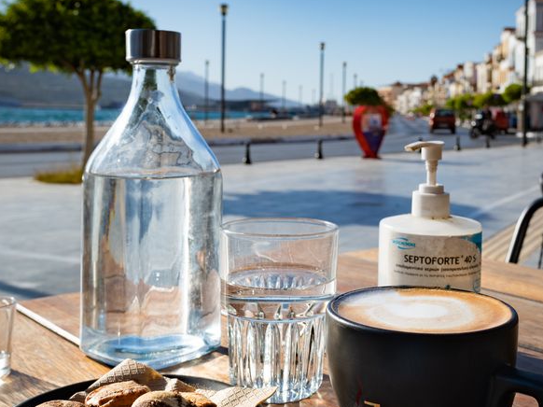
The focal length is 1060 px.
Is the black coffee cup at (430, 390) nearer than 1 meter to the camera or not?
yes
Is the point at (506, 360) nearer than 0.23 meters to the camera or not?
no
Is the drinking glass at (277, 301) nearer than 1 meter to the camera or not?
yes
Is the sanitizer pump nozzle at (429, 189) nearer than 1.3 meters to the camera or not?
yes
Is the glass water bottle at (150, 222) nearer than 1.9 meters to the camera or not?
yes
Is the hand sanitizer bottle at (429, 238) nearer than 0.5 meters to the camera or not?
no
